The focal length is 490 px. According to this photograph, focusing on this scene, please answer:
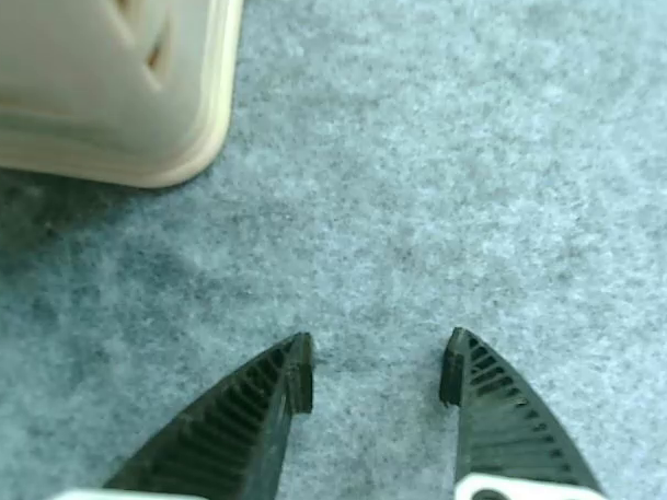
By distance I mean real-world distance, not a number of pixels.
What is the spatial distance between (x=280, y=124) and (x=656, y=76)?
0.373ft

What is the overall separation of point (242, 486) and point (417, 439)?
0.238 ft

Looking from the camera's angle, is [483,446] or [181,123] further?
[181,123]

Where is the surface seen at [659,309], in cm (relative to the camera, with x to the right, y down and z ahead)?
(9.6, 1.7, 14.3)

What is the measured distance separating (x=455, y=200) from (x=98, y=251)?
0.335 ft

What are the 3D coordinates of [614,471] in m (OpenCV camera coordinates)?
(0.081, 0.064, 0.140)

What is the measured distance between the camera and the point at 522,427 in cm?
9.5

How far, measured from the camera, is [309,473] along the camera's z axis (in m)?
0.14

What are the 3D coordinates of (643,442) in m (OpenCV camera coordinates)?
(0.090, 0.056, 0.141)

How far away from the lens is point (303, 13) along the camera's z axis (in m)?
0.14

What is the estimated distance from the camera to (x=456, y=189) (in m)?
0.14

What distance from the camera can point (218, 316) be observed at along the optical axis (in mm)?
141

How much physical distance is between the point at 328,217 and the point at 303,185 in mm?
11

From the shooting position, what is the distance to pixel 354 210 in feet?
0.47

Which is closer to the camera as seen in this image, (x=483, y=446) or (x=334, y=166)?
(x=483, y=446)

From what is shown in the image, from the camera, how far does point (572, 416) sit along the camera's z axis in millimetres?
140

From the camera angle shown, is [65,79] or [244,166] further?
[244,166]

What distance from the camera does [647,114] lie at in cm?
14.5

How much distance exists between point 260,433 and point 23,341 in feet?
0.29

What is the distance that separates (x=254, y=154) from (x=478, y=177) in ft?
0.21

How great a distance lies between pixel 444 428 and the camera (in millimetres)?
139
